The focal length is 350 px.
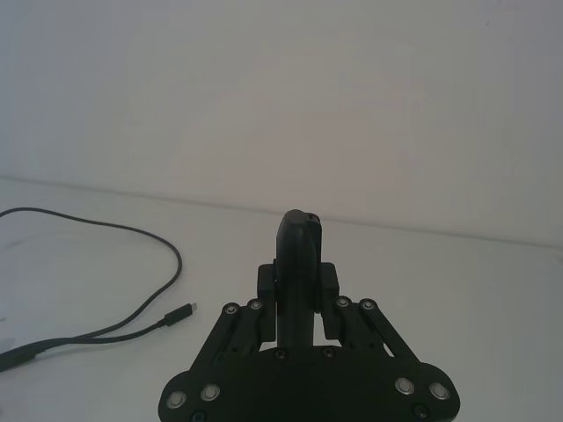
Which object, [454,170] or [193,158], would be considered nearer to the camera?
[454,170]

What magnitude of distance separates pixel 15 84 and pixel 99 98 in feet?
0.565

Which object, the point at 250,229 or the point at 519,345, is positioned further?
the point at 250,229

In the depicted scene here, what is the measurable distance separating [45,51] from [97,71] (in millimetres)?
97

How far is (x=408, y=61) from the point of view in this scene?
43.9cm

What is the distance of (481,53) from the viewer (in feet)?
1.363

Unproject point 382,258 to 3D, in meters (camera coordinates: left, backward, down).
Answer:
(-0.121, -0.421, 0.057)

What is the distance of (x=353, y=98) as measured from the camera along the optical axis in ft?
1.570

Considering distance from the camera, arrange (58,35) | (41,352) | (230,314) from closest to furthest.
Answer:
(230,314) < (41,352) < (58,35)

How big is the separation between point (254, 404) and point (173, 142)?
0.550 m

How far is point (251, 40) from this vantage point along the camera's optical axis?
1.566 ft

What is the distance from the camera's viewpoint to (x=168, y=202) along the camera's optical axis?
580 mm

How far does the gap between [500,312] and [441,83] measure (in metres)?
0.284

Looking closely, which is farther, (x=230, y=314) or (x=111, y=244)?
(x=111, y=244)

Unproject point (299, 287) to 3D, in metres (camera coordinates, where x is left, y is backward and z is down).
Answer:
(-0.007, -0.157, 0.035)

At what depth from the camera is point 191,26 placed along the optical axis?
1.605 feet

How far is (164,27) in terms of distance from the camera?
0.501 m

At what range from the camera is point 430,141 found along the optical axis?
0.477 m

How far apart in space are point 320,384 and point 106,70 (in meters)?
0.612

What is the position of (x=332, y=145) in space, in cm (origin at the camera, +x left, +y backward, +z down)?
(-7.4, -51.8, -9.8)

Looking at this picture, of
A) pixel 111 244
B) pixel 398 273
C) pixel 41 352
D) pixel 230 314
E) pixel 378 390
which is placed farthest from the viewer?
pixel 111 244

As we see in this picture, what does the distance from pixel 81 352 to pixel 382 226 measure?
0.424 metres

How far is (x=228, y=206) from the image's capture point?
577 millimetres
